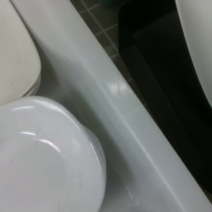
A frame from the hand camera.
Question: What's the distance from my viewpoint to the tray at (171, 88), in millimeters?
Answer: 335 mm

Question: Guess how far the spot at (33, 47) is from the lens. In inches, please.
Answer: 12.2 in

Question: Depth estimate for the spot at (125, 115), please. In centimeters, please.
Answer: 18.7 cm

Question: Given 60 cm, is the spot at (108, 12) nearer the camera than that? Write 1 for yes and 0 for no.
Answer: 1

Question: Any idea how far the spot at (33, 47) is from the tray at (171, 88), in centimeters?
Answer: 17.1 cm

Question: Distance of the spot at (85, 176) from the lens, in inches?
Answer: 9.2 in

